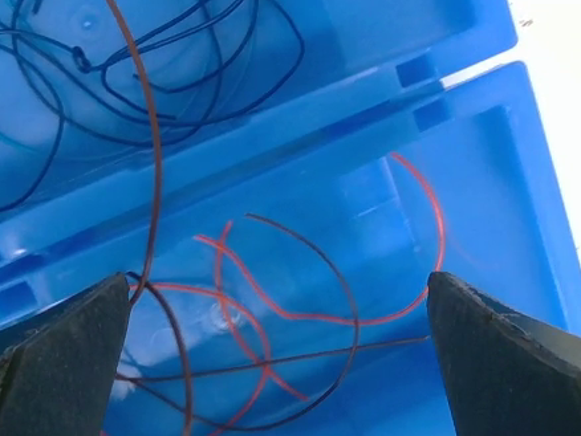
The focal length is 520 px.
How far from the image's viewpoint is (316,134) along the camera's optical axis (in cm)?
15.8

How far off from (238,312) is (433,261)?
0.106 m

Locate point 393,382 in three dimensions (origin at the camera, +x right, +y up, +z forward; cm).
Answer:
(5.3, -8.5, 26.9)

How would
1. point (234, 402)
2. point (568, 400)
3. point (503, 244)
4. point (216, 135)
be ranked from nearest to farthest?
point (568, 400) → point (216, 135) → point (503, 244) → point (234, 402)

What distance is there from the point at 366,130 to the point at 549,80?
0.626 ft

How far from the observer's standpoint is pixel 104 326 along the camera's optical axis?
0.422 feet

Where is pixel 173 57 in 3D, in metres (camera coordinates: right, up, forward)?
(-0.055, 0.076, 0.243)

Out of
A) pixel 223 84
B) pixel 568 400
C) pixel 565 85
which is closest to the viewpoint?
pixel 568 400

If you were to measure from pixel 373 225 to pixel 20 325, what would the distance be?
203 millimetres

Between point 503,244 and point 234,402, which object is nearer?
point 503,244

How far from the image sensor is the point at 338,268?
0.279 meters

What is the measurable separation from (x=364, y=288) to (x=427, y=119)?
139 millimetres

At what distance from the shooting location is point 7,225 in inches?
5.47

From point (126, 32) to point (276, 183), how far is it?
4.73 inches

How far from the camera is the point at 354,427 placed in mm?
249

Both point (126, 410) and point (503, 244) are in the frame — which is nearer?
point (503, 244)

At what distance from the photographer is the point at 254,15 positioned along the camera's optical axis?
24.7cm

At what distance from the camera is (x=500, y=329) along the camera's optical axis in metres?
0.100

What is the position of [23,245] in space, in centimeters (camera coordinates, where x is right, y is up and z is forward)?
(-7.3, -0.8, 14.0)

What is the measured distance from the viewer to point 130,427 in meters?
0.266

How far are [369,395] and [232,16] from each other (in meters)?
0.201

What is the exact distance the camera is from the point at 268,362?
10.82 inches
